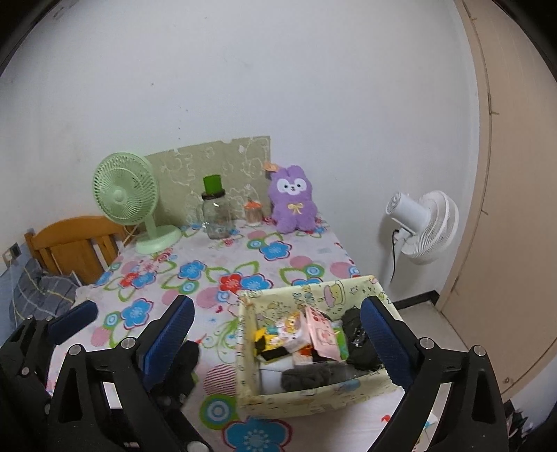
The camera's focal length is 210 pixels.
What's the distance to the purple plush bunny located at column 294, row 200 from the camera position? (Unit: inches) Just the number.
24.7
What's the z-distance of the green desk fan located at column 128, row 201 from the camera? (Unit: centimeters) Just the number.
46.6
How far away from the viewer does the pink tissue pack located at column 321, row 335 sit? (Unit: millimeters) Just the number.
240
